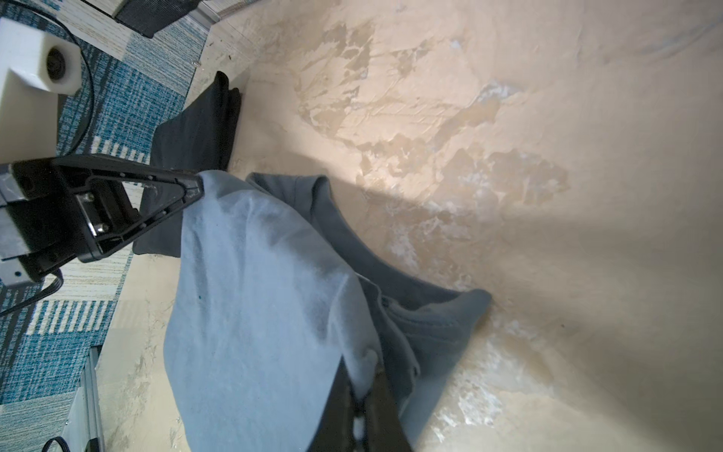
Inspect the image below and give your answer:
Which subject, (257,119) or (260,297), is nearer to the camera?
(260,297)

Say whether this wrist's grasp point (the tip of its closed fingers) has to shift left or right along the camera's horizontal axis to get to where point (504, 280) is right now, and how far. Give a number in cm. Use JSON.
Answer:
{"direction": "right", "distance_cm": 7.4}

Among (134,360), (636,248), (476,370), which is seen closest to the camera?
(636,248)

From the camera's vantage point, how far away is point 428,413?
0.433 feet

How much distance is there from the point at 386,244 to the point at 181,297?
0.671 ft

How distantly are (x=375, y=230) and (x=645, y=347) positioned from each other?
0.132 metres

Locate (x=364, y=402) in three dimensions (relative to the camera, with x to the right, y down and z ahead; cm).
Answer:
(0.2, 4.6, 7.0)

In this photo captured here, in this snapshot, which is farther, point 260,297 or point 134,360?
point 134,360

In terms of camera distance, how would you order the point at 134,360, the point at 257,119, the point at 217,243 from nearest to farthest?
the point at 217,243 → the point at 257,119 → the point at 134,360

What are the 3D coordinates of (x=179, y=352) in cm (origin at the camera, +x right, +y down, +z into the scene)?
(-17.4, 11.8, 24.7)

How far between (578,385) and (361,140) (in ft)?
0.593

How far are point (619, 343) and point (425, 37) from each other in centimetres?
19.8

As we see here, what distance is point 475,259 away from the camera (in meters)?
0.136

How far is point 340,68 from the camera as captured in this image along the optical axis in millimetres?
235

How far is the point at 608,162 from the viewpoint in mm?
111

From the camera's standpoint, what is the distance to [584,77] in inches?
4.83

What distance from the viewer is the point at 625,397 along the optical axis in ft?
0.314

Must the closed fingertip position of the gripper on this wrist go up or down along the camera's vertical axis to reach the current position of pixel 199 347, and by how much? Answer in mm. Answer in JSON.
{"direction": "down", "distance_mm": 55}

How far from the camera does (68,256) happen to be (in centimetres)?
16.8

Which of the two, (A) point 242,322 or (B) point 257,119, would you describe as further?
(B) point 257,119

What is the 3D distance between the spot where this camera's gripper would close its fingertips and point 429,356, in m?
0.054

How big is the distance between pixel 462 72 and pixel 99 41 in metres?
0.648

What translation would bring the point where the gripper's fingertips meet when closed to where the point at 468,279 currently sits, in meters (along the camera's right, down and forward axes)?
(0.061, -0.022, 0.042)

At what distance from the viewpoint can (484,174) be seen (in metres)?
0.142

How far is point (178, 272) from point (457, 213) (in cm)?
39.2

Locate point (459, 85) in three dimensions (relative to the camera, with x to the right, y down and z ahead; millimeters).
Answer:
(65, -82, 161)

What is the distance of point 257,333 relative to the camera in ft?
0.599
